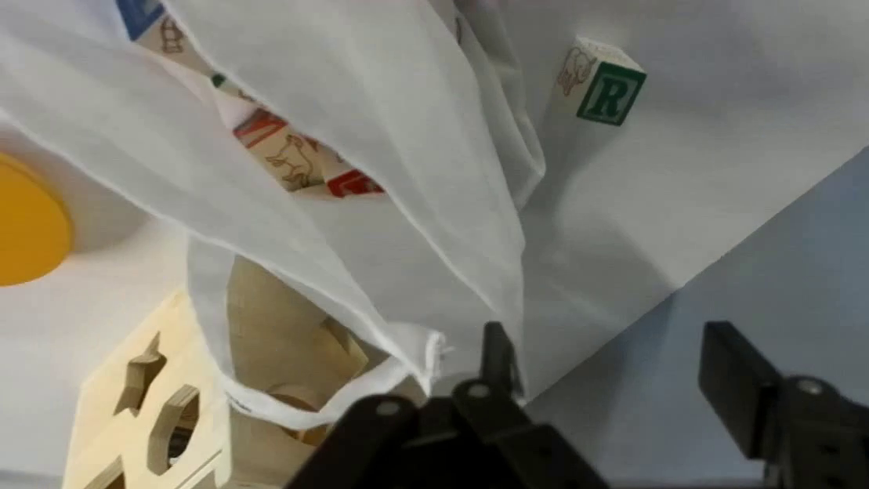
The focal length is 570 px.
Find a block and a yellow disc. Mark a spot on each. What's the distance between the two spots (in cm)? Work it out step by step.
Block: pixel (600, 79), depth ≈ 27.8 cm
Yellow disc: pixel (36, 228), depth ≈ 24.9 cm
Offset across the image ≈ 26.0 cm
Depth offset = 27.8 − 24.9 = 2.9 cm
Distance = √(offset across the image² + depth offset²) = √(26.0² + 2.9²) = 26.2 cm
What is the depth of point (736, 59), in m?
0.329
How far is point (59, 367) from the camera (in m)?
0.331
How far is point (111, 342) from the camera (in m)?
0.330
